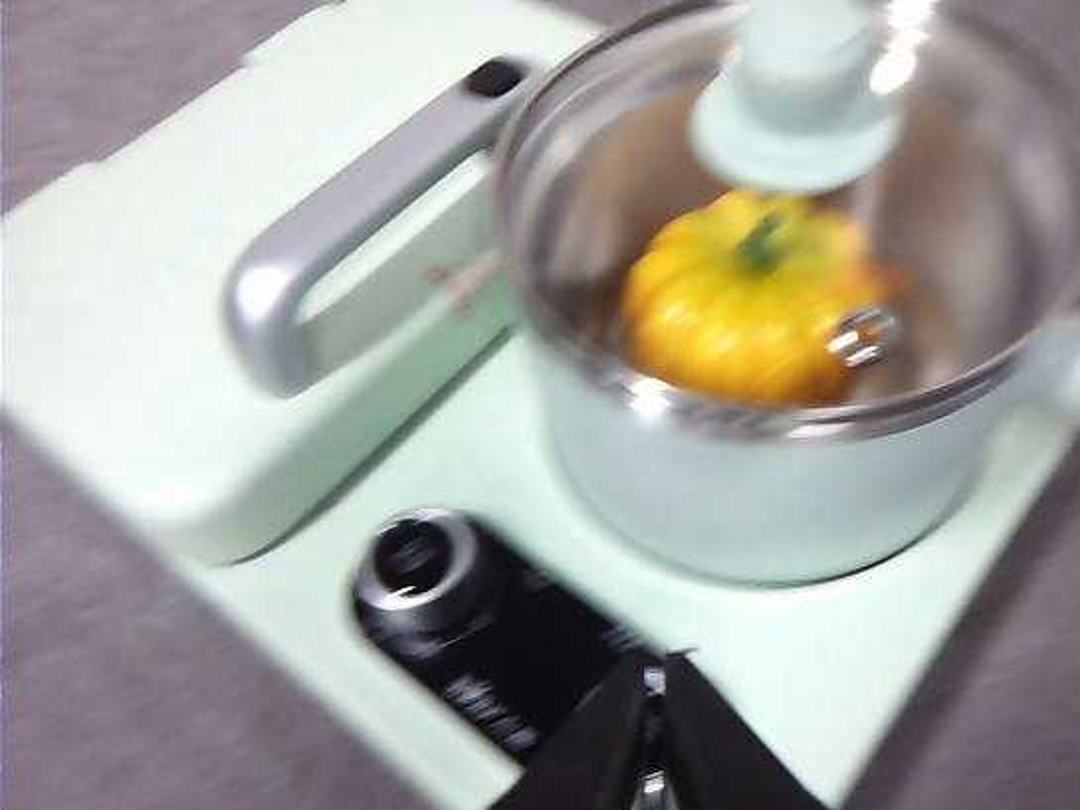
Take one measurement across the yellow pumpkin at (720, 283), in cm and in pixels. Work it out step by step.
Actual span ≈ 6.5 cm
Opposite edges: (640, 255), (834, 325)
Span in the image = √((834 - 640)² + (325 - 255)²) = 206 px
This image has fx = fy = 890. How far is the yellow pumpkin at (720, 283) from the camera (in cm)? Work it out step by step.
Distance = focal length × actual span / span in the image = 890 × 6.5 / 206 = 28.1 cm
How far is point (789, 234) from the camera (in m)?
0.275
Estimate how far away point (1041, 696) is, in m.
0.309
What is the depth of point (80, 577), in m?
0.353
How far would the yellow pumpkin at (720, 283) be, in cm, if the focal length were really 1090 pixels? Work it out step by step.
Distance = focal length × actual span / span in the image = 1090 × 6.5 / 206 = 34.4 cm
